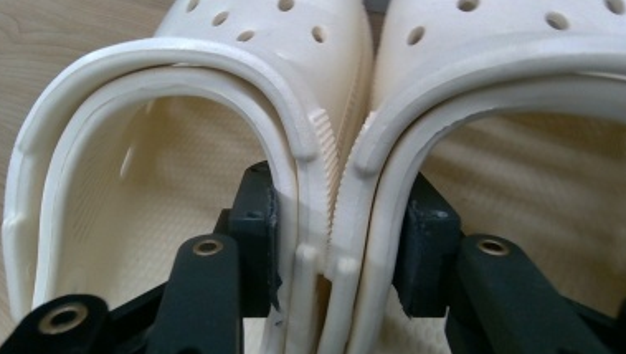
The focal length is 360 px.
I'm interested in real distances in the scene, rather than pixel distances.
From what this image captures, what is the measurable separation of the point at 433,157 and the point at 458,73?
0.11 metres

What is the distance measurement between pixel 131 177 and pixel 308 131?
11.8 centimetres

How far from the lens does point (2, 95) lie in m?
0.26

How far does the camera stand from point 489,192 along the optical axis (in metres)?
0.15

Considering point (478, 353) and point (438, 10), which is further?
point (438, 10)

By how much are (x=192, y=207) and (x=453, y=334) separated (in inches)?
5.42

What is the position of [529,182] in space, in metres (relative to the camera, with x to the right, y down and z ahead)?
(0.091, 0.002, 0.154)

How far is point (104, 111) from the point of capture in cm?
9.0

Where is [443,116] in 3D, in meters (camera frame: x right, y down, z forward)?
(0.025, -0.012, 0.071)

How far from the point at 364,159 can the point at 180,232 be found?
0.418 ft

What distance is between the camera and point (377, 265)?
0.266 feet

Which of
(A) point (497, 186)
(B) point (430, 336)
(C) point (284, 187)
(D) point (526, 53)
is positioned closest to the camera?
(D) point (526, 53)

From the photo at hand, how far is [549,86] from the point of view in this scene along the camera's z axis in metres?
0.06

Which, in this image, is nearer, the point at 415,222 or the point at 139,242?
the point at 415,222

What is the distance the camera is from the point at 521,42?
6.2 cm

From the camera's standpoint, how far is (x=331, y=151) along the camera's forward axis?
0.280ft

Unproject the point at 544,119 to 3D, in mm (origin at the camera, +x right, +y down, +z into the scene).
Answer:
(104, -26, 164)

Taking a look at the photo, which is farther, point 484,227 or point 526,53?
point 484,227

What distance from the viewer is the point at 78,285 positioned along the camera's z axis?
12.3 centimetres

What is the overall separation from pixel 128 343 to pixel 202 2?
0.13m

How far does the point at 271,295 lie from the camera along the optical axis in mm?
80

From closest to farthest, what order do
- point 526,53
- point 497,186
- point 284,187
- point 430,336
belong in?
point 526,53
point 284,187
point 430,336
point 497,186

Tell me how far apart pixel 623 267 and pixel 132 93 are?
164 millimetres
